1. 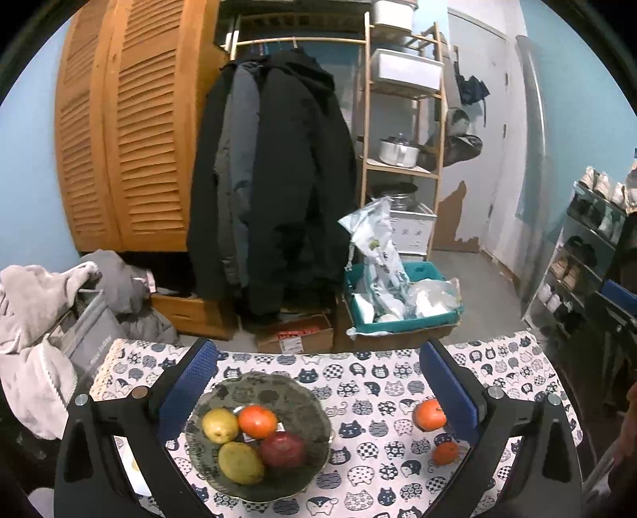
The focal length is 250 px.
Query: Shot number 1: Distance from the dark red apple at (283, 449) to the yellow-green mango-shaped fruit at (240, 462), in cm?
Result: 6.9
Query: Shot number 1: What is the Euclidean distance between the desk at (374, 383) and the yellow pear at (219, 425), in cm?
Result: 30.2
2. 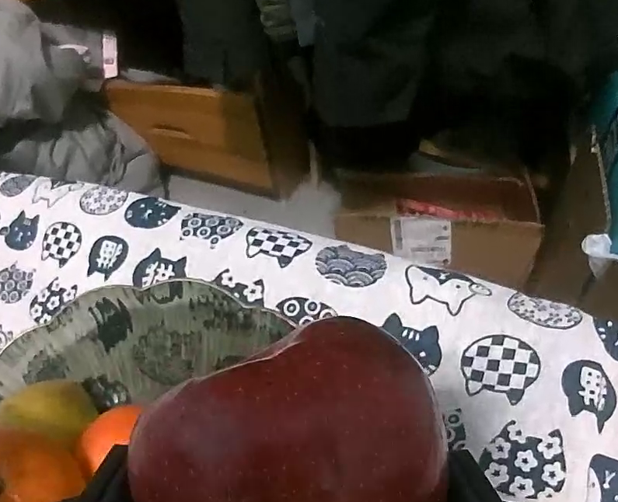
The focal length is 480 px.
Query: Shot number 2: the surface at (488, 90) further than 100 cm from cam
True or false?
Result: false
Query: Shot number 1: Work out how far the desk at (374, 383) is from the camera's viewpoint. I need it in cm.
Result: 44.2
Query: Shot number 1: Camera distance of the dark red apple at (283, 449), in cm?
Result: 28.6
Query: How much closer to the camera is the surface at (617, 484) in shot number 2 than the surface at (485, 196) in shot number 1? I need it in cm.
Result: 136.7
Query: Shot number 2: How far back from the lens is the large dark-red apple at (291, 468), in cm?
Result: 7.7
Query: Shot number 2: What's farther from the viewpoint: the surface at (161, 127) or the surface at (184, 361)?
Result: surface at (161, 127)
